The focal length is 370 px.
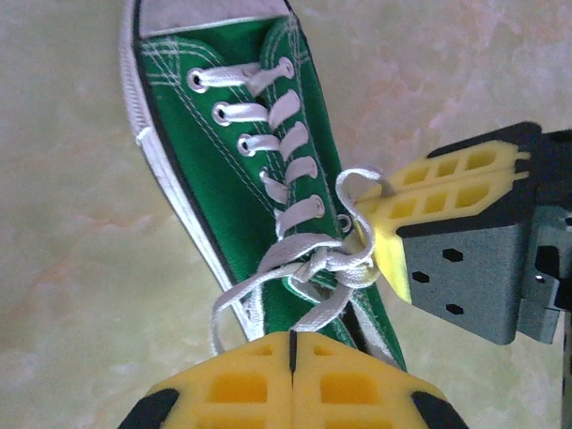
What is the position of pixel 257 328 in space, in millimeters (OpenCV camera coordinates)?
(-12, 49, 159)

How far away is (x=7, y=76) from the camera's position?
0.159 metres

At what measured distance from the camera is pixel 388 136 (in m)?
0.234

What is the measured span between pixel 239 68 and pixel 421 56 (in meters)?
0.158

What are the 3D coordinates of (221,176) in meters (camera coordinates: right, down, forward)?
(-0.028, -0.016, 0.161)

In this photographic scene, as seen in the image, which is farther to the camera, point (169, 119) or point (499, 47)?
point (499, 47)

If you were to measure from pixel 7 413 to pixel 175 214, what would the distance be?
0.333 ft

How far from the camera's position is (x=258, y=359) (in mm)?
75

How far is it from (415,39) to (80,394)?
0.283 m

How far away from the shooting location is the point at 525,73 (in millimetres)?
297

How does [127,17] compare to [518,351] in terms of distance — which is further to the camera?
[518,351]

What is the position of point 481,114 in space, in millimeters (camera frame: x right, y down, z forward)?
(145, -74, 270)

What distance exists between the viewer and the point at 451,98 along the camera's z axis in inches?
10.24

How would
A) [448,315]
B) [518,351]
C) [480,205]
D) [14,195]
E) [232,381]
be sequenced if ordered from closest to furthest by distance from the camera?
1. [232,381]
2. [480,205]
3. [448,315]
4. [14,195]
5. [518,351]

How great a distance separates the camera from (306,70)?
0.586 feet

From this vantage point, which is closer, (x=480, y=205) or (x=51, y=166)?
(x=480, y=205)

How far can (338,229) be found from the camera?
0.154 m

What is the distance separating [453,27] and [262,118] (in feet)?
0.667

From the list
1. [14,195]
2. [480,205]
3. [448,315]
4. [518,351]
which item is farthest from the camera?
[518,351]

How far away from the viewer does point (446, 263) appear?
0.115 m

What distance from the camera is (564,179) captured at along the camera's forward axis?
0.098m

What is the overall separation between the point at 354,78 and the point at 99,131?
0.150 meters
